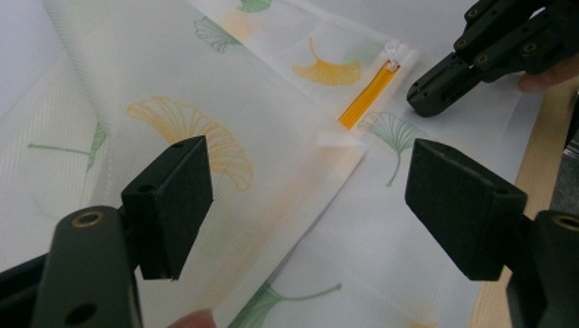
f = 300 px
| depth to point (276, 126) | 18.9 cm |
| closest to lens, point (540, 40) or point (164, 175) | point (164, 175) |
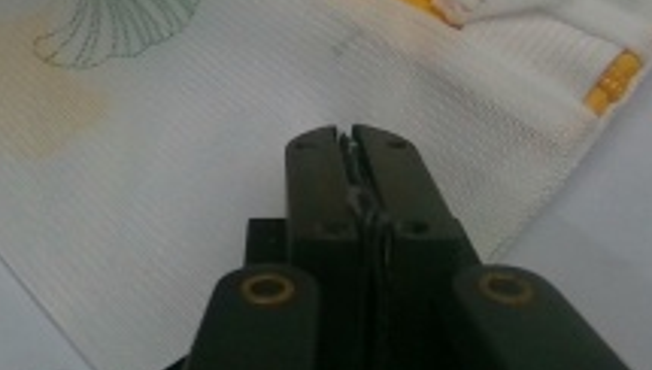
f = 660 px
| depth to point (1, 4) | 14.1 cm |
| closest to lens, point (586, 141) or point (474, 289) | point (474, 289) |
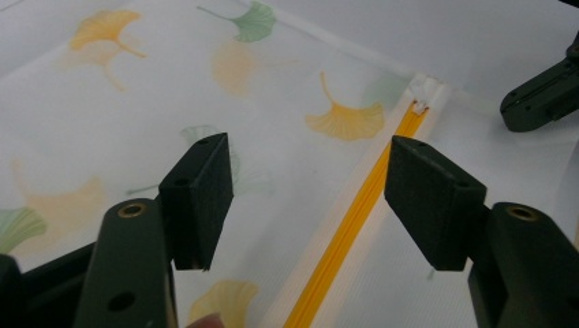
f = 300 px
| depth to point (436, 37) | 24.7 cm |
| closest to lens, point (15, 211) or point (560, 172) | point (15, 211) |
